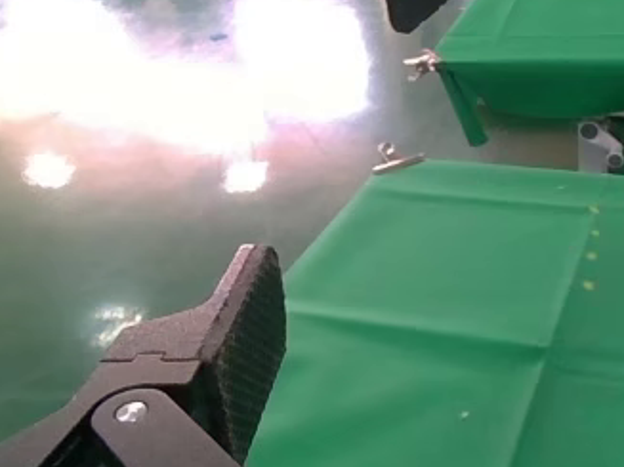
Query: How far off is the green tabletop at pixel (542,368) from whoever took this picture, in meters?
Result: approximately 0.778 meters
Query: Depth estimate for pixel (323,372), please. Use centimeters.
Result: approximately 81.7 centimeters
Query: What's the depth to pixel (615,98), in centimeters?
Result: approximately 148.5 centimeters
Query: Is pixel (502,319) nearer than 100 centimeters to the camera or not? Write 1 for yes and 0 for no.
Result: 1
